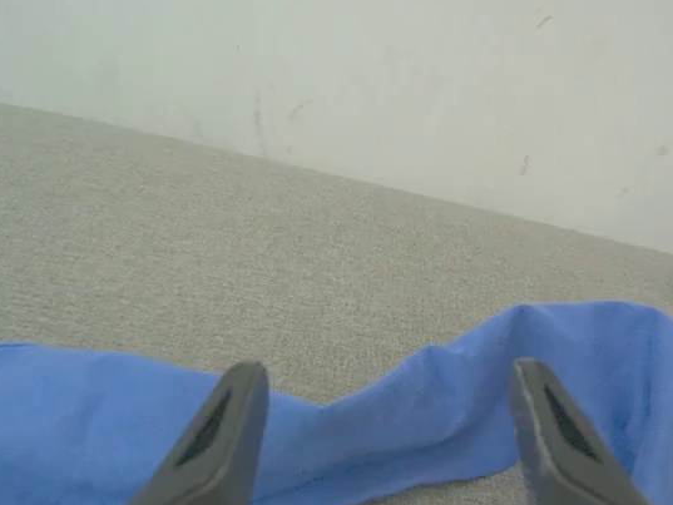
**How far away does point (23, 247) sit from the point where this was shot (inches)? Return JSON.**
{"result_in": 12.1}

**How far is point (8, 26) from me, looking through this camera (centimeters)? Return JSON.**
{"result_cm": 60.9}

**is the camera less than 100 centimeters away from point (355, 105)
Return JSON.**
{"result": true}

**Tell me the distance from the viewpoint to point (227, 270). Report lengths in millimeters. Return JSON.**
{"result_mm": 313}

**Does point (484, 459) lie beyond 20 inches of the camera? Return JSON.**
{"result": false}

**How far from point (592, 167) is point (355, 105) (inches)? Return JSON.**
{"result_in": 9.5}

